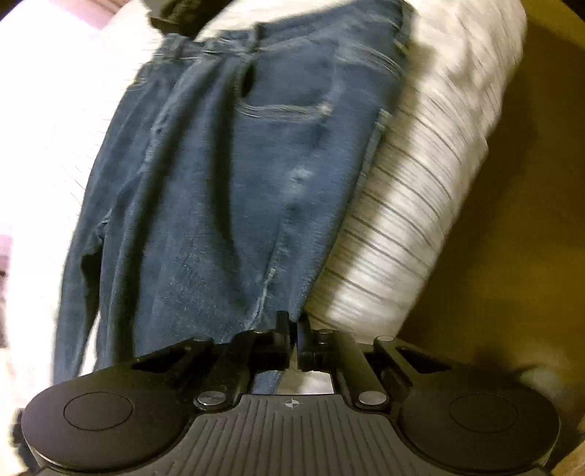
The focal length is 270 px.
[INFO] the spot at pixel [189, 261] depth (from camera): 0.15m
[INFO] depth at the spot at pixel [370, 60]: 0.13m
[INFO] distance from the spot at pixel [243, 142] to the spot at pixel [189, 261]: 0.09m
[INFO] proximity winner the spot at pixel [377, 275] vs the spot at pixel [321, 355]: The spot at pixel [321, 355]
